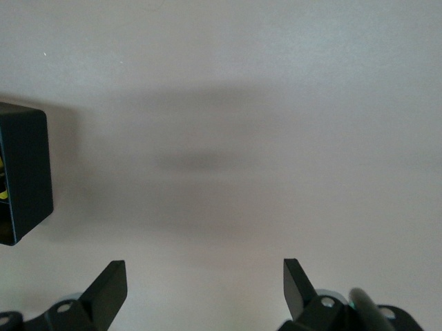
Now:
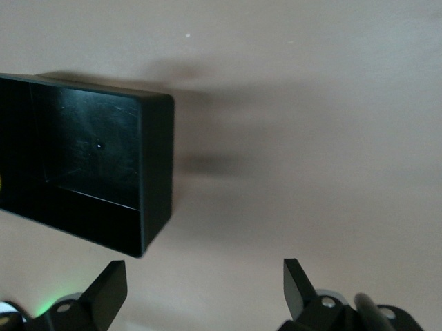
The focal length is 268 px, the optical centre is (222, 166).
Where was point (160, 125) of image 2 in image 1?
[26, 134]
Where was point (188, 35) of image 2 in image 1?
[49, 62]
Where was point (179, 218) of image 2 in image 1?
[63, 213]
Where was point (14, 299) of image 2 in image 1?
out of view
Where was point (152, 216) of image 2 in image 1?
[24, 209]
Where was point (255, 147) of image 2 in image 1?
[112, 150]
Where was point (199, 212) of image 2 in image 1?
[78, 206]
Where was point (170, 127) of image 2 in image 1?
[41, 136]
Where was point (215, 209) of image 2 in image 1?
[91, 203]
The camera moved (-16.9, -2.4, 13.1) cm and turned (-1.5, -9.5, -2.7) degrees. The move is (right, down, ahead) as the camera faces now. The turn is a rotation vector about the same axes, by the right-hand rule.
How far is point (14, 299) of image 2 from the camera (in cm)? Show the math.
Match in image 1: out of view, so can't triangulate
Depth ≈ 76.3 cm
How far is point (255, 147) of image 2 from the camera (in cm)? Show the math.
Match in image 1: (112, 150)
Lens distortion: small
With the camera's turn undone = (112, 150) rotated by (1.5, 9.5, 2.7) degrees = (162, 140)
Disparity in x = 162 − 255 = -93 px
Pixels from centre = 162 − 222 = -60 px
Depth = (focal length × move right − pixels from centre × move ahead) / disparity = (268 × (-16.9) − (-60) × 13.1) / (-93) = (-4529.2 − (-786)) / (-93) = -3743.2 / (-93) = 40.2 cm
